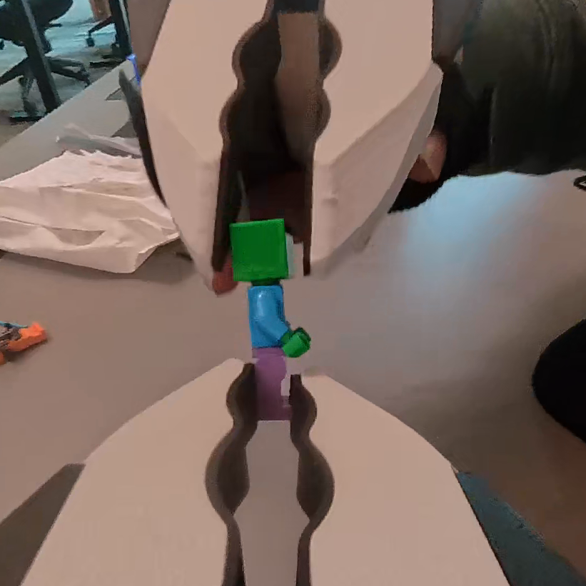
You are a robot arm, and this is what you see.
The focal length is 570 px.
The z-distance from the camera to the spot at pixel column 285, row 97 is 20 centimeters.
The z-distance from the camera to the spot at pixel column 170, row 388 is 35 centimeters.
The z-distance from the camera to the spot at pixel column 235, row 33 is 16 centimeters.
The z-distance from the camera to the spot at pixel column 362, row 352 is 37 centimeters.
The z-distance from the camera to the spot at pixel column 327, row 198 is 12 centimeters.
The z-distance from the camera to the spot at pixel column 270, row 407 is 13 centimeters.
